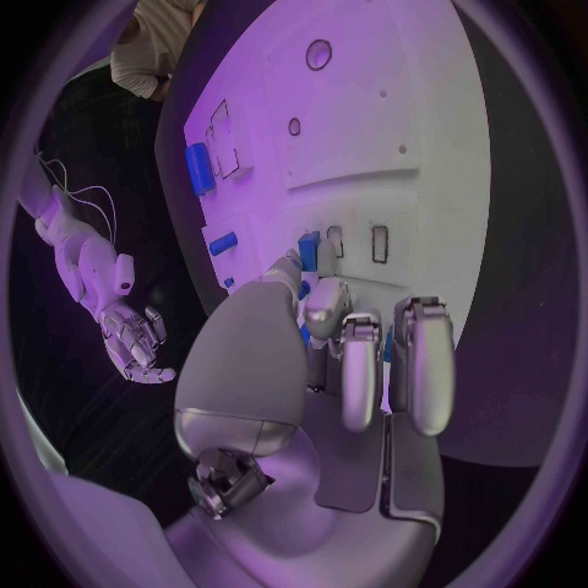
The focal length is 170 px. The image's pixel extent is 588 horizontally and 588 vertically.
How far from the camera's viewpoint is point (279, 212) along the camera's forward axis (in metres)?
0.167

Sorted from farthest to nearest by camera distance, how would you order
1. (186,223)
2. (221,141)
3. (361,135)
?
(186,223)
(221,141)
(361,135)

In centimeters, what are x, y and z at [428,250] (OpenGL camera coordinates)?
(9.3, 2.5, -9.7)

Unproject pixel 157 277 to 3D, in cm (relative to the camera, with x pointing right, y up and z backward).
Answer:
(-60.1, 5.8, -57.1)

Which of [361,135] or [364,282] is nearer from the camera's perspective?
[361,135]

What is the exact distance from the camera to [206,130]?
0.168 m

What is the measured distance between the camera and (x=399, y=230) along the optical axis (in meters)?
0.100

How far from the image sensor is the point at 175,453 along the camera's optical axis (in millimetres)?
462

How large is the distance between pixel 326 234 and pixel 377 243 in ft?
0.142

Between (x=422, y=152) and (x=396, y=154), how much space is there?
0.060 feet

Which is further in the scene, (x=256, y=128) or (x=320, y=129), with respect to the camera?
(x=256, y=128)

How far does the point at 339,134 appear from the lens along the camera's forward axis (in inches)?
3.76

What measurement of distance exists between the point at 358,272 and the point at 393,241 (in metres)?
0.037

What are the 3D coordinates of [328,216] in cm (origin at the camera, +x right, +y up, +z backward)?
(2.6, 5.1, -12.9)

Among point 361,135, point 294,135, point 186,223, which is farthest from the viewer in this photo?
point 186,223

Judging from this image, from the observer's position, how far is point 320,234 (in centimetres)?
14.1

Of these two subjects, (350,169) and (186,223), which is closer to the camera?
(350,169)

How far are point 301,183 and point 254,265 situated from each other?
11.5cm

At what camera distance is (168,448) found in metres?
0.474

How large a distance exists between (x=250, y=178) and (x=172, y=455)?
0.849 m

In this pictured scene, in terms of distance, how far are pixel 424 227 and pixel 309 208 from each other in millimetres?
92

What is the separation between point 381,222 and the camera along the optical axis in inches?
4.16

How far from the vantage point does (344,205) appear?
0.118 meters
